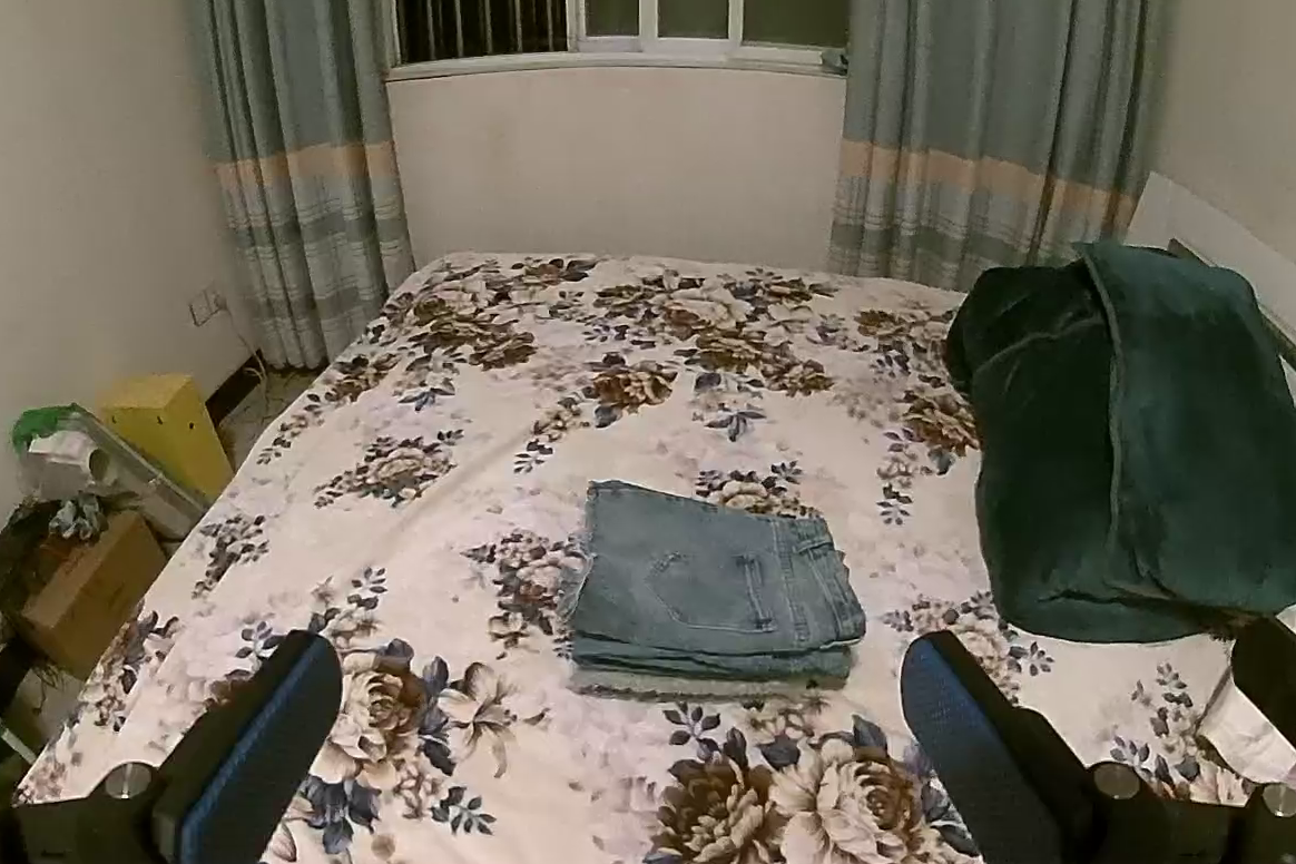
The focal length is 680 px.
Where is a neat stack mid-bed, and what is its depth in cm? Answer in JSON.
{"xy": [500, 856], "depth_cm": 61.4}
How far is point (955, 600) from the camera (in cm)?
88.7
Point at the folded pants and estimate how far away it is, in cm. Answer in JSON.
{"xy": [718, 592], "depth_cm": 76.5}
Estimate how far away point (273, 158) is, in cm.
188.8
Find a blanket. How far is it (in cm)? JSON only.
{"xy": [1145, 458], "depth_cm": 76.6}
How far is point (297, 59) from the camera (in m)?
1.681
